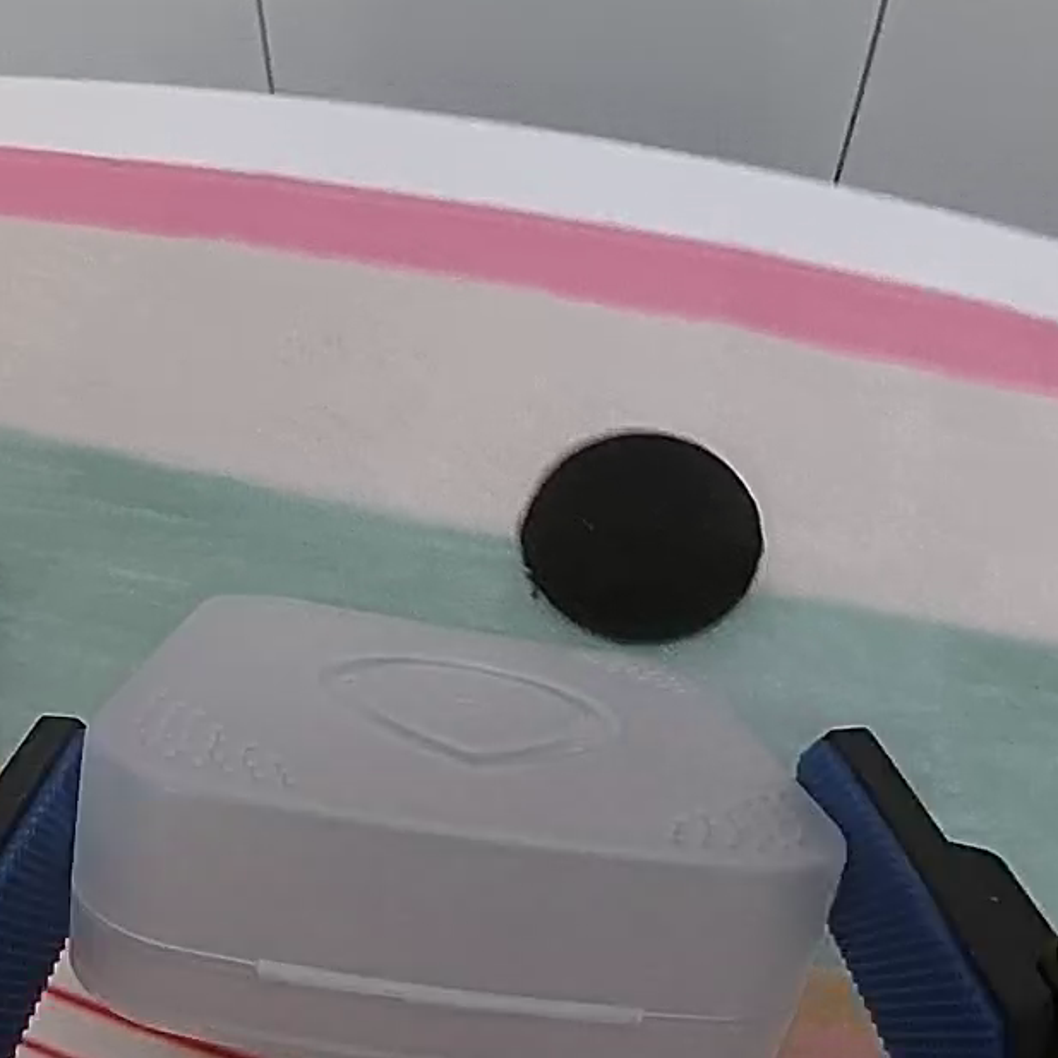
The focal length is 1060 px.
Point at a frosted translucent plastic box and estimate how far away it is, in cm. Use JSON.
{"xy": [448, 849], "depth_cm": 9.9}
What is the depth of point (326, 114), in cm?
34.6
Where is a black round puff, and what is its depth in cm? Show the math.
Pixel: (640, 539)
Edge pixels: (538, 485), (749, 591)
Span in pixels = sqrt((749 - 538)**2 + (591 - 485)**2) = 236 px
Actual span ~ 5.4 cm
Distance = focal length * actual span / span in pixels = 1060 * 5.4 / 236 = 24.3 cm
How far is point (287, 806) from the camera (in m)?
0.102
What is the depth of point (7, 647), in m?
0.228
